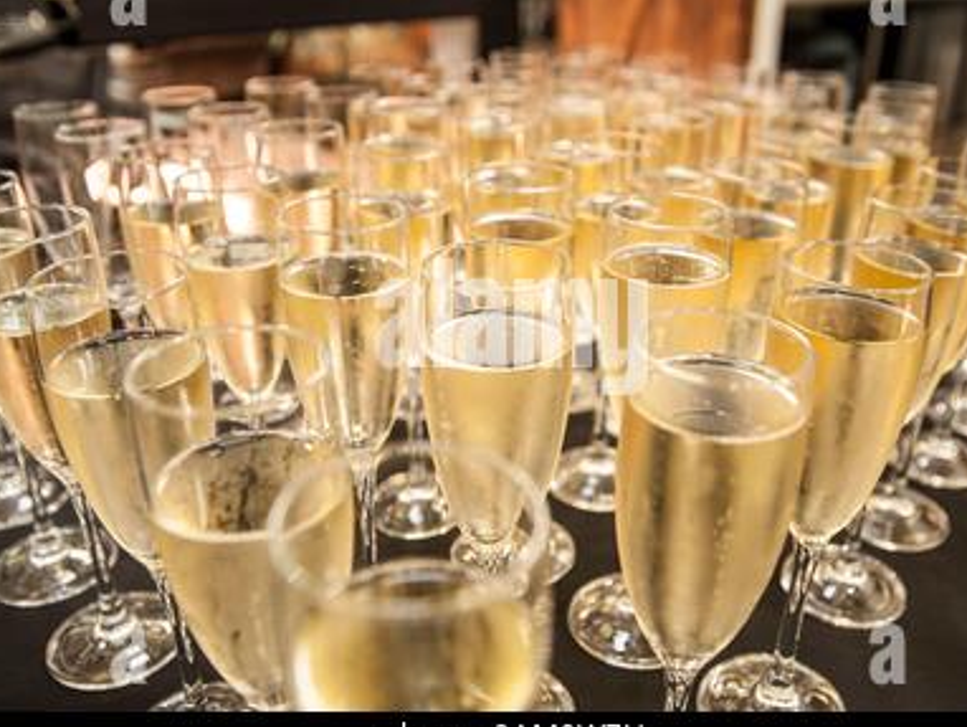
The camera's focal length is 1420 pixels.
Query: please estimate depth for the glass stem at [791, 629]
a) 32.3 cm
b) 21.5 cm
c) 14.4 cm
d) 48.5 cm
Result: d
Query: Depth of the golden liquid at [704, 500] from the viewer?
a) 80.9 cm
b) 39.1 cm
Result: b
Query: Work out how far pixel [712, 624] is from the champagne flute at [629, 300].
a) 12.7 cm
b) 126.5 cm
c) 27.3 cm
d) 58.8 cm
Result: a
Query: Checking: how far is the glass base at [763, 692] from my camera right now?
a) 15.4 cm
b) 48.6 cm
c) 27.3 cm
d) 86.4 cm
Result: b
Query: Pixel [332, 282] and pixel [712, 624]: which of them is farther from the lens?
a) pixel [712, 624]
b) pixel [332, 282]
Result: b
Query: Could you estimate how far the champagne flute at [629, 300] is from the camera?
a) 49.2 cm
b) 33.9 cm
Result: a
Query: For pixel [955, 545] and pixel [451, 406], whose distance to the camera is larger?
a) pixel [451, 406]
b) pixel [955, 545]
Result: b
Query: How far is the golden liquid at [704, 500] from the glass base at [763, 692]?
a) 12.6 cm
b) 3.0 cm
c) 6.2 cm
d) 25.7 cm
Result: a
